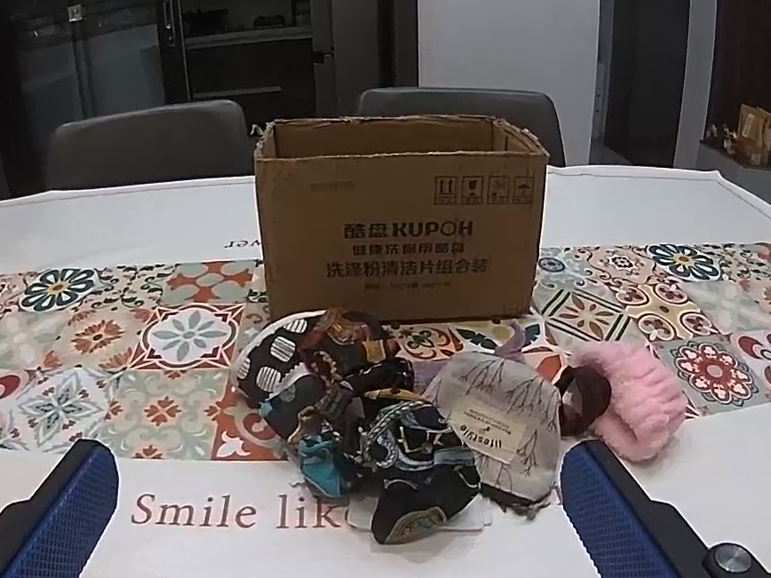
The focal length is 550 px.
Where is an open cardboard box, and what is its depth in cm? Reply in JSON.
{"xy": [402, 218], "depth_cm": 42.4}
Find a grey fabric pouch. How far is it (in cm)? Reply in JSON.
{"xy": [500, 418], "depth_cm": 32.3}
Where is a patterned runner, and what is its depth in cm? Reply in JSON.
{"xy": [77, 344], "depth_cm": 47.0}
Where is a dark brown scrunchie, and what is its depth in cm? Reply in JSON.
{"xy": [585, 392], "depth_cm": 33.0}
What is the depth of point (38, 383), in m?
0.418
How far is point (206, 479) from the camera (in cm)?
33.5
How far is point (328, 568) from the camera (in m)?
0.276
